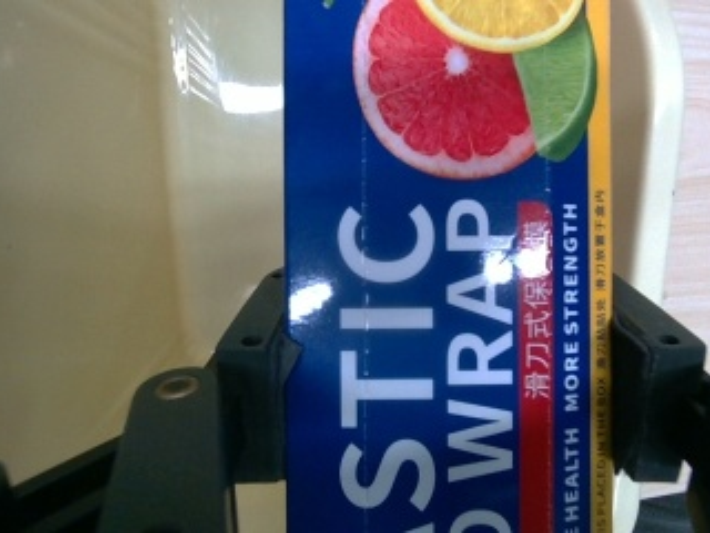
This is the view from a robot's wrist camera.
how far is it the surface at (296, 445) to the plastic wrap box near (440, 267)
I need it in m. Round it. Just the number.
0.04
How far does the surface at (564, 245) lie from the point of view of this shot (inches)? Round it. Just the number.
3
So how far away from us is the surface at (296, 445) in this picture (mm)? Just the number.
79
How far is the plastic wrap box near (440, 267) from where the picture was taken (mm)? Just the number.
77
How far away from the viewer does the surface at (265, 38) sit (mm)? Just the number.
232
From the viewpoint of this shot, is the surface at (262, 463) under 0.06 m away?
No
